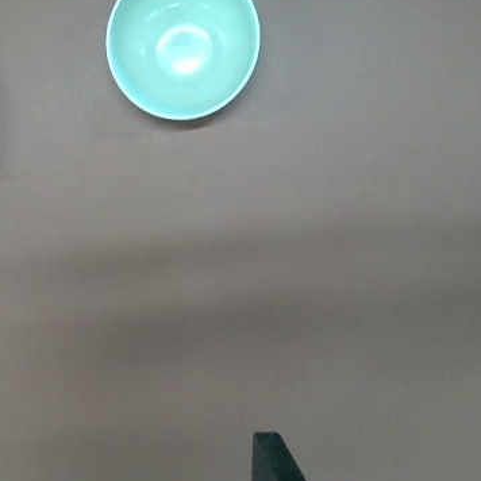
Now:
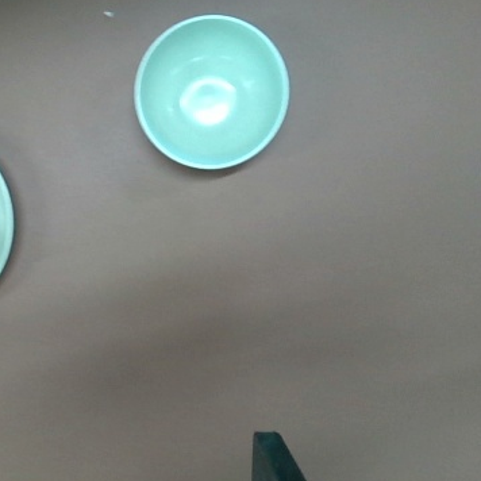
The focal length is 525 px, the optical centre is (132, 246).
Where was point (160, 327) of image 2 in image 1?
[101, 266]
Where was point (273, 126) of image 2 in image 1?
[240, 84]
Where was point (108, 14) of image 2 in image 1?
out of view
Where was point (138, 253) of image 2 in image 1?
[91, 191]
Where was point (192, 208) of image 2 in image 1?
[151, 156]
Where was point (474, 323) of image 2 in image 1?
[405, 315]
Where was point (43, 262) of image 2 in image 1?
out of view
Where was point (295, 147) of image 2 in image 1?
[262, 112]
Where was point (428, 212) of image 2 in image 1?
[382, 200]
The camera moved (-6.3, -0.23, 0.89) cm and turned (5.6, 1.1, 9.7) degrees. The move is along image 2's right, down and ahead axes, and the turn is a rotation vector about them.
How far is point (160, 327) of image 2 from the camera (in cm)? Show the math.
In image 1: (101, 266)
Lens distortion: small
Corrected for the turn = (101, 266) rotated by (-5.6, -1.1, -9.7) degrees = (99, 323)
Shift in x = 99 - 160 = -61 px
Pixels from centre = 99 - 132 = -33 px
Depth = (focal length × move right - pixels from centre × move ahead) / shift = (525 × (-6.3) - (-33) × 0.89) / (-61) = (-3307.5 - (-29.37)) / (-61) = -3278.13 / (-61) = 53.7 cm
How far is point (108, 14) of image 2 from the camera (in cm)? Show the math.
In image 1: out of view, so can't triangulate
Depth by eye ≈ 51.9 cm
